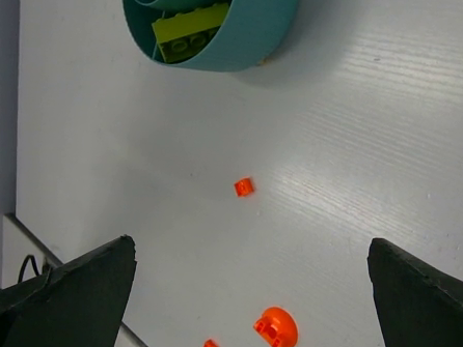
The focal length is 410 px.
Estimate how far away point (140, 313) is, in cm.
59.5
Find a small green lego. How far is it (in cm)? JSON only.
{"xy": [184, 35], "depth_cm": 32.5}
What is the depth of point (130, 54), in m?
0.53
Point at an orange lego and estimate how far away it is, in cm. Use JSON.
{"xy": [278, 328], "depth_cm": 42.0}
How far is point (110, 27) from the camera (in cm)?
55.0
